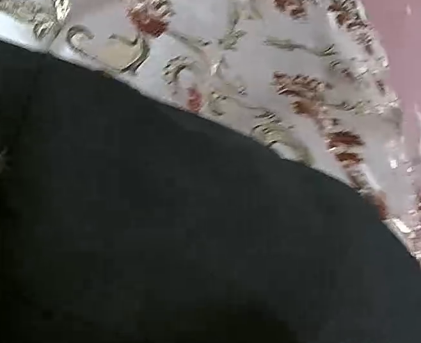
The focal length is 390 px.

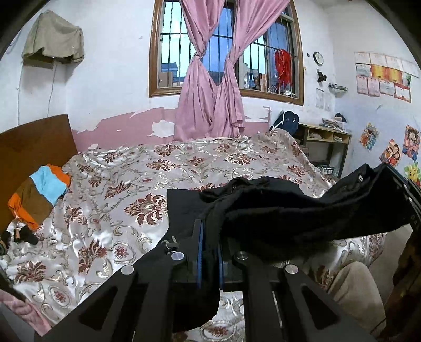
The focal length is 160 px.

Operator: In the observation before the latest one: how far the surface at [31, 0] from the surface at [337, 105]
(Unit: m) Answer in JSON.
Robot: {"answer_m": 0.347}
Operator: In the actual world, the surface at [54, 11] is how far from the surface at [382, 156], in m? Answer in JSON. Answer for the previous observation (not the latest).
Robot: {"answer_m": 0.370}
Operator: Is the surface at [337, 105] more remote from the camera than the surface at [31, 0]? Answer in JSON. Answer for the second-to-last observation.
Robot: {"answer": true}
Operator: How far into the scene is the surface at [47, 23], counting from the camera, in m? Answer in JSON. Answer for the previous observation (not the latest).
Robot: {"answer_m": 0.154}
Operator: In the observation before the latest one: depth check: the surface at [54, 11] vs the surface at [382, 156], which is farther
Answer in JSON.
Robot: {"answer": "surface at [382, 156]"}
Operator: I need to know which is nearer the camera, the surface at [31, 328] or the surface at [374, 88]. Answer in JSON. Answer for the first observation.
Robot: {"answer": "surface at [31, 328]"}
